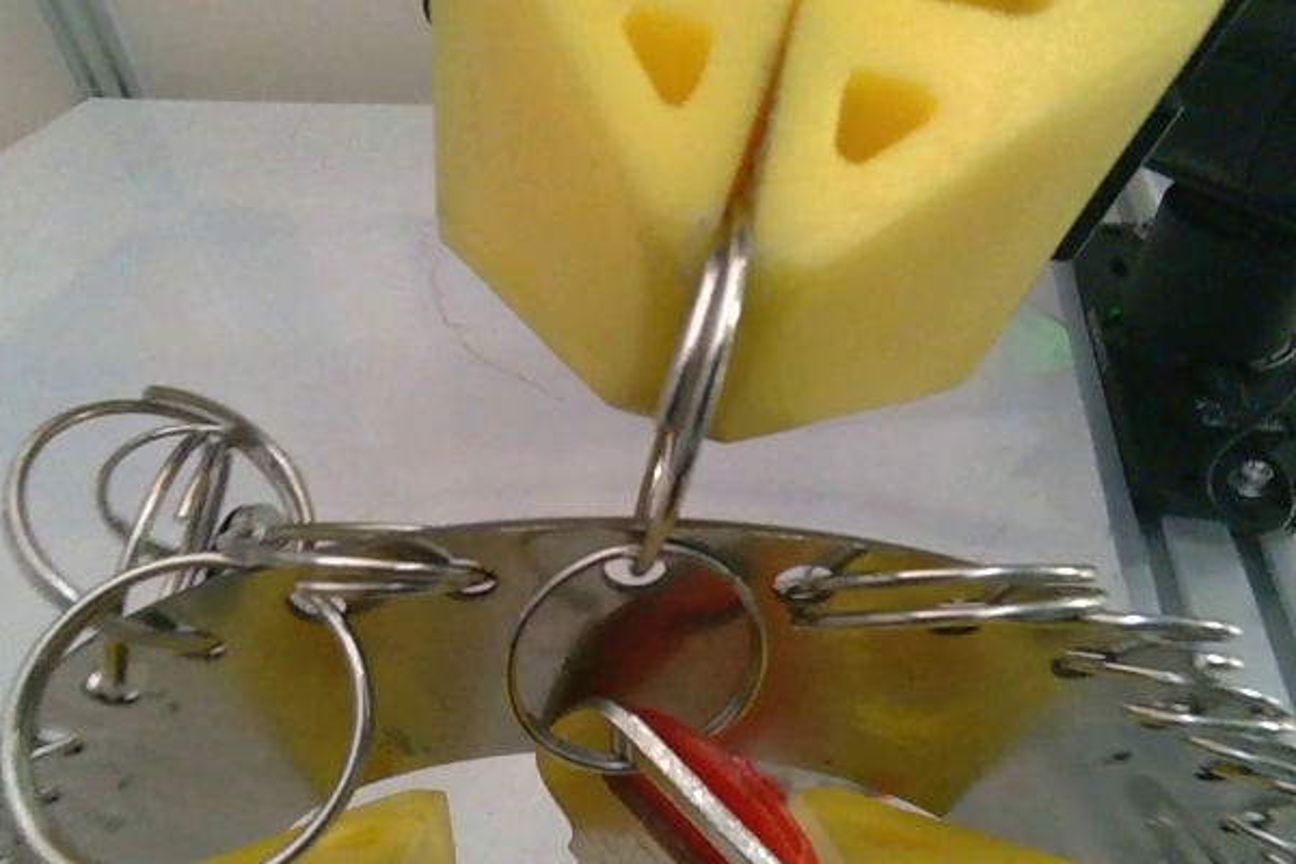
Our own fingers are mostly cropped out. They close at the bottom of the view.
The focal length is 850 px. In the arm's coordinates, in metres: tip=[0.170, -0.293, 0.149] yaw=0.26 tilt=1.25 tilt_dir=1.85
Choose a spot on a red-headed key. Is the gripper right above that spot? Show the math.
Red-headed key: pixel (724, 854)
Spot straight below the gripper: (620, 833)
Offset right in the picture ≈ 0.010 m
Offset up in the picture ≈ -0.009 m
Picture right, in the arm's axes = (cos(yaw), sin(yaw)) = (cos(0.26), sin(0.26)) = (0.966, 0.257)
Picture up, in the arm's axes = (-sin(yaw), cos(yaw)) = (-0.257, 0.966)
Move = offset right × picture right + offset up × picture up = 0.010 × (0.966, 0.257) + (-0.009) × (-0.257, 0.966) = (0.012, -0.006) m
Goal = tip + move = (0.170, -0.293) + (0.012, -0.006) = (0.182, -0.299) m
Length of the move = √(0.012² + (-0.006)²) = 0.013 m
Lined up (within 0.02 m)? 0.013 < 0.02, so yes
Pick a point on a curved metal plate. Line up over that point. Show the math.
Curved metal plate: pixel (929, 694)
Spot straight below the gripper: (620, 833)
Offset right in the picture ≈ 0.035 m
Offset up in the picture ≈ 0.011 m
Picture right, in the arm's axes = (cos(yaw), sin(yaw)) = (cos(0.26), sin(0.26)) = (0.966, 0.257)
Picture up, in the arm's axes = (-sin(yaw), cos(yaw)) = (-0.257, 0.966)
Move = offset right × picture right + offset up × picture up = 0.035 × (0.966, 0.257) + 0.011 × (-0.257, 0.966) = (0.031, 0.020) m
Goal = tip + move = (0.170, -0.293) + (0.031, 0.020) = (0.201, -0.273) m
Length of the move = √(0.031² + 0.020²) = 0.037 m
Lined up before moving (within 0.02 m)? 0.037 ≥ 0.02, so no
